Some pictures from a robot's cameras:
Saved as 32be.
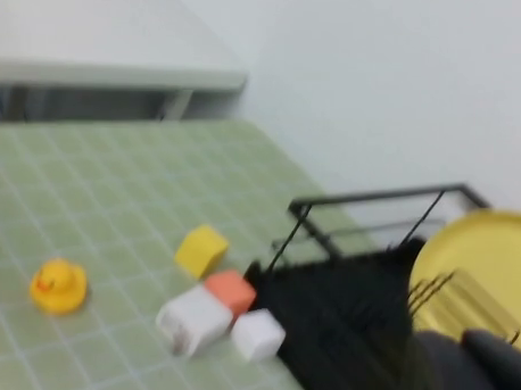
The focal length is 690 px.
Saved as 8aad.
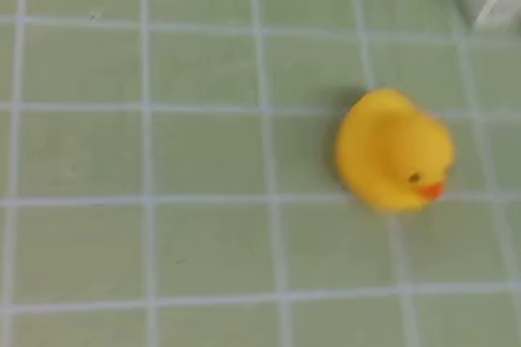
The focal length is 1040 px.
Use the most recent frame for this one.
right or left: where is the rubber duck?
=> Right
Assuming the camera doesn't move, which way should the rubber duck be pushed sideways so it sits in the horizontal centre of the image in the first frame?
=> Right
